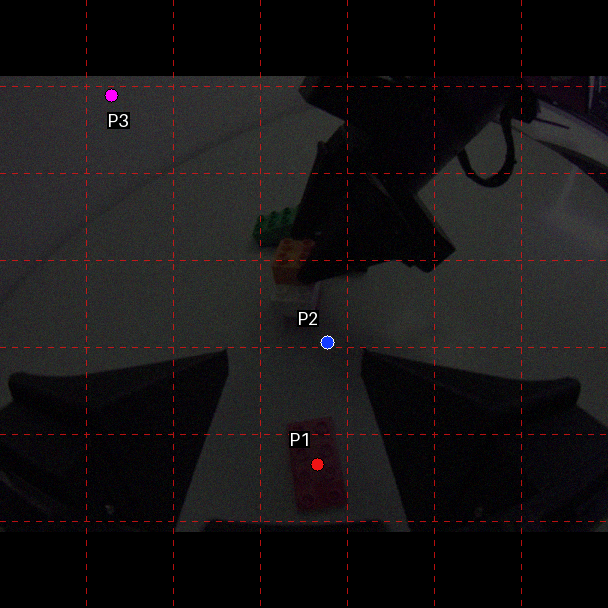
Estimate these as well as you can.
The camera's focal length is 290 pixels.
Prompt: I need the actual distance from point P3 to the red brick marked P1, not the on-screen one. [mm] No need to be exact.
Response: Roughly 608mm

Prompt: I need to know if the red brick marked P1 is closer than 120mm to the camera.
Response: No

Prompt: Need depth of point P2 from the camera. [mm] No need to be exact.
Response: Roughly 232mm

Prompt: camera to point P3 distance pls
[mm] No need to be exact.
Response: Roughly 325mm

